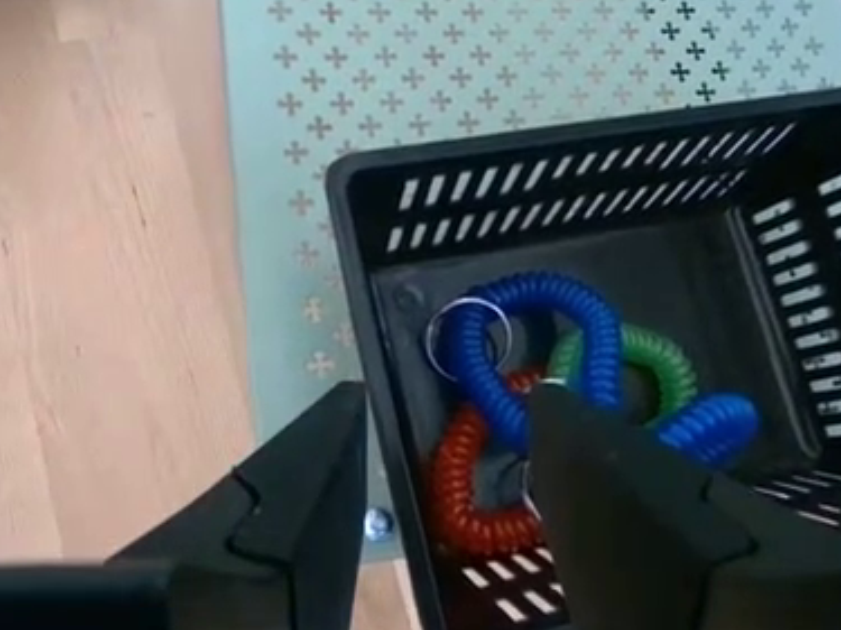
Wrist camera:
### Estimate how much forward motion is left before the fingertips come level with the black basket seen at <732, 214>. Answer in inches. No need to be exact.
5 in

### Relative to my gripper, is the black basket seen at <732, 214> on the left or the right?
Right

